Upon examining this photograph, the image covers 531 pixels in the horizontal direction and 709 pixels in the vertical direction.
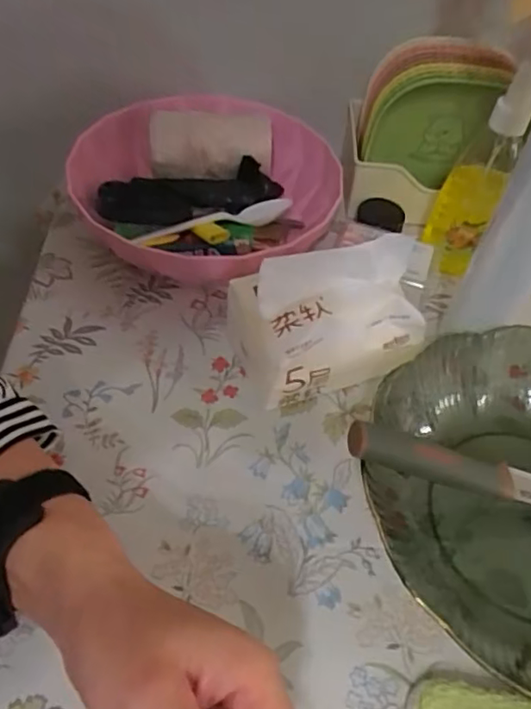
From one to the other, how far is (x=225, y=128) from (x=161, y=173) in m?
0.074

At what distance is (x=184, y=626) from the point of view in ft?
0.722

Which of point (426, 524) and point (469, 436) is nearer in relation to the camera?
point (426, 524)

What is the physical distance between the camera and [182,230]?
494 millimetres

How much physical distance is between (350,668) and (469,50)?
487 millimetres

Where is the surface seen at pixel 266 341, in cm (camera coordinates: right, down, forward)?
(0.1, -0.9, 39.2)

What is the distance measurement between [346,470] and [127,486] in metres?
0.149

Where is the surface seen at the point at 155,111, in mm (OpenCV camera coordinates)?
(-103, -227, 532)

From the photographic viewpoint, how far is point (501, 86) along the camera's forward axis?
46.4cm

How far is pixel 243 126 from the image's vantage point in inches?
21.00

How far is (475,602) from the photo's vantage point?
0.344 metres

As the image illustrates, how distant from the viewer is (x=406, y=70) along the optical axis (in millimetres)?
479

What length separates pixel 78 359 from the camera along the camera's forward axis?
440 millimetres

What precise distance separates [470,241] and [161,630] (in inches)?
16.32

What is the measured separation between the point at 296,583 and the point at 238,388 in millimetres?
149

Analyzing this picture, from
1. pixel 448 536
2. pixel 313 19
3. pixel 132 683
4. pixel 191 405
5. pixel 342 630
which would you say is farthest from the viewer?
pixel 313 19

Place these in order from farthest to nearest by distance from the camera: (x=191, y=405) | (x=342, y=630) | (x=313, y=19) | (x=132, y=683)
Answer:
(x=313, y=19)
(x=191, y=405)
(x=342, y=630)
(x=132, y=683)

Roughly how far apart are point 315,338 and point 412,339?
8.2 centimetres

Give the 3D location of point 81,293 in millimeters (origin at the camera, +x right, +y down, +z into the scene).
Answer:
(-155, -51, 481)

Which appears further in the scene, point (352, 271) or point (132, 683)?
point (352, 271)

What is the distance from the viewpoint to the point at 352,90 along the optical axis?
0.568m

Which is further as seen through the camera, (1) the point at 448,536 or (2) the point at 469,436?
(2) the point at 469,436

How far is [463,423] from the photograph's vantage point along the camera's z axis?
0.426 m
